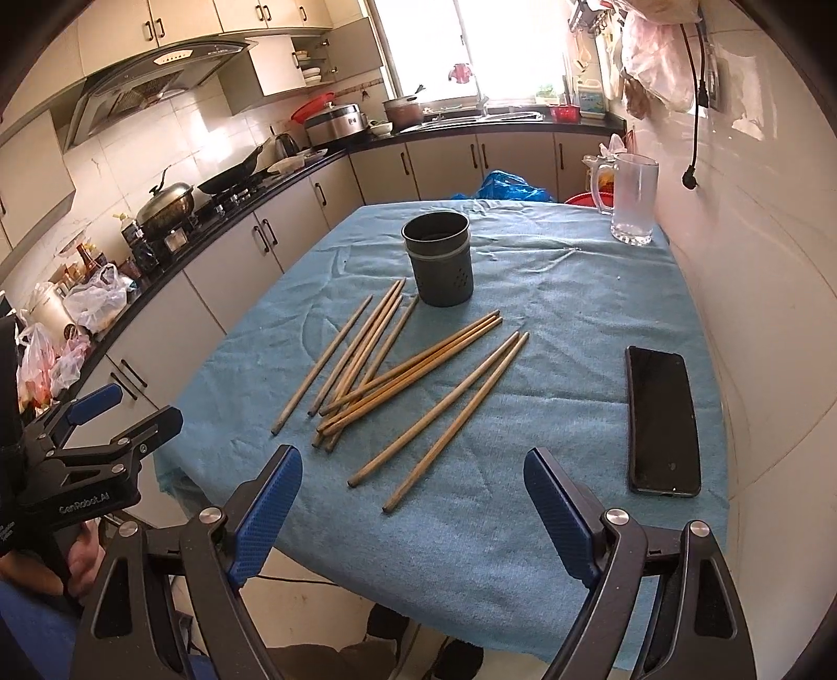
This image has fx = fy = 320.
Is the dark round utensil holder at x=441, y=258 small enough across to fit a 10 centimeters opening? yes
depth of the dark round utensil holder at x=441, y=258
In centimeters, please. ~35 centimeters
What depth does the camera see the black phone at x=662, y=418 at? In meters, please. ~0.23 meters
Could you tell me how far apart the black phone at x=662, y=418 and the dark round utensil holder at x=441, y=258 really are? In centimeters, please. ~29 centimeters
